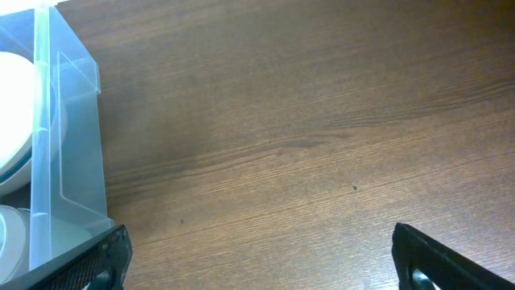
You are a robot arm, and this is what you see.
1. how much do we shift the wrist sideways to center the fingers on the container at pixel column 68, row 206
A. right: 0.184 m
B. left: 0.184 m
B
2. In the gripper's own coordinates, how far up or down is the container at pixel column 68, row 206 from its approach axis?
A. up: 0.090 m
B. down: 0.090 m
B
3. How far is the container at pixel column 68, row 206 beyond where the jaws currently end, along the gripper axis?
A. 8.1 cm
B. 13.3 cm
B
